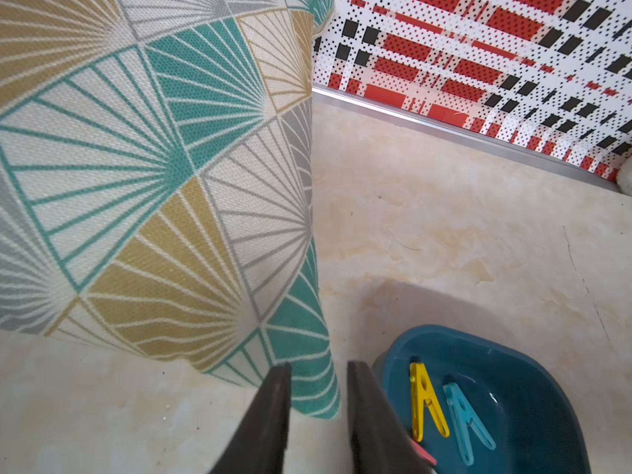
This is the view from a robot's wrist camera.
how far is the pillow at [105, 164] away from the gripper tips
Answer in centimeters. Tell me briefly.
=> 12.4 cm.
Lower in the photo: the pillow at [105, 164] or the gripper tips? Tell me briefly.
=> In the photo, the gripper tips appear lower than the pillow at [105, 164].
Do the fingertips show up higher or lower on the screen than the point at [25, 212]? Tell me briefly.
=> In the 2D image, the fingertips appear lower than the point at [25, 212].
